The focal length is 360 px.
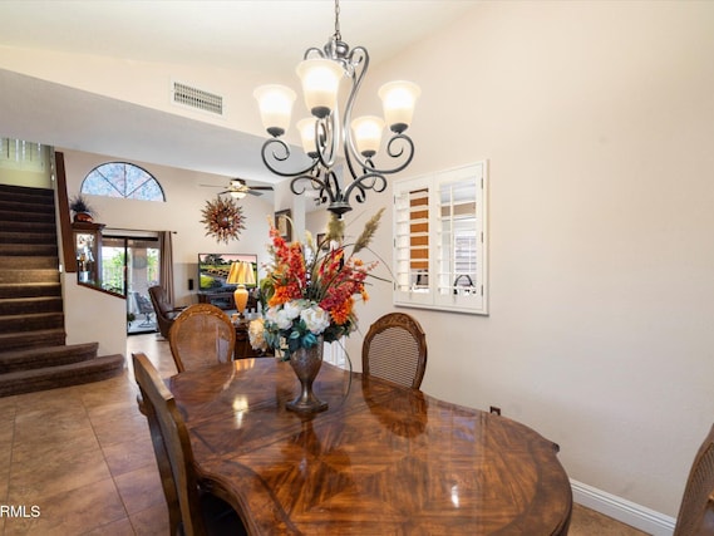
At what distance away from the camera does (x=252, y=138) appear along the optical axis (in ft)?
11.0

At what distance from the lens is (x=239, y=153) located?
3790 mm

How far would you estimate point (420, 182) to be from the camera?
2846mm

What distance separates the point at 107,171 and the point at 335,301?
868 cm

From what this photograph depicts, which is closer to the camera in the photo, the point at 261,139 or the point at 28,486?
the point at 28,486

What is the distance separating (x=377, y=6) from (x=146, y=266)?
8.00 meters

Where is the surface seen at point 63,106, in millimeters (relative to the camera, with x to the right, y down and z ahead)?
(-2252, -1242, 2686)

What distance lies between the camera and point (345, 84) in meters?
3.63

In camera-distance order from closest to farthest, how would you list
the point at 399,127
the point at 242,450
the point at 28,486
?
the point at 242,450
the point at 399,127
the point at 28,486

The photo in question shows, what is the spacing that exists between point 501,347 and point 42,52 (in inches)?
144

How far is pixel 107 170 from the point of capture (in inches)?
307

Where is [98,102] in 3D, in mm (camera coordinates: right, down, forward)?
(-1937, -1241, 2629)

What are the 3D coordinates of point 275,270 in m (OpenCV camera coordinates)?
(-0.35, 0.01, 1.52)

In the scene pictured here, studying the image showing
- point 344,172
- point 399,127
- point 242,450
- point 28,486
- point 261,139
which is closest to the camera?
point 242,450

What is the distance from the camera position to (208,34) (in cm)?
252

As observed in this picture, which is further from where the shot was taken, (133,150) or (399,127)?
(133,150)

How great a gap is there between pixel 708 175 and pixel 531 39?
1267 mm

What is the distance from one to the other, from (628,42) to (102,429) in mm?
4518

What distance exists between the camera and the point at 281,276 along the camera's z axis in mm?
1483

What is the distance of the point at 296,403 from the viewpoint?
152cm

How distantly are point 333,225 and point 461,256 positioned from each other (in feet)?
4.78

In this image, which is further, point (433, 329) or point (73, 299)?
point (73, 299)

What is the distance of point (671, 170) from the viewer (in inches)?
69.3
